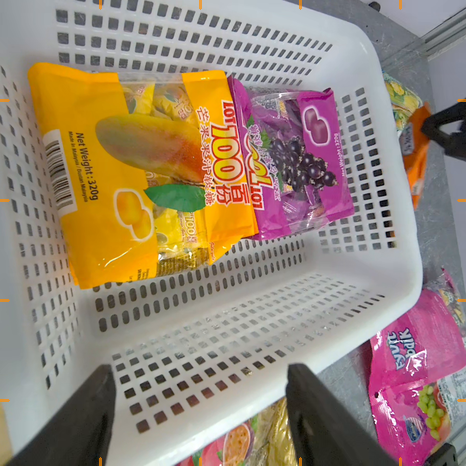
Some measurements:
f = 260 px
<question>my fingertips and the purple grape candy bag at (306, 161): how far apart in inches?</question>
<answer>9.0</answer>
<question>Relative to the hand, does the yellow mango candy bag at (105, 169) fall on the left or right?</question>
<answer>left</answer>
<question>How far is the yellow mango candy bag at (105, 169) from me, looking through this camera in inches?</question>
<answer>6.6</answer>
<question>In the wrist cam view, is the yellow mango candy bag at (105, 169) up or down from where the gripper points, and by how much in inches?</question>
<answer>1.7 up</answer>
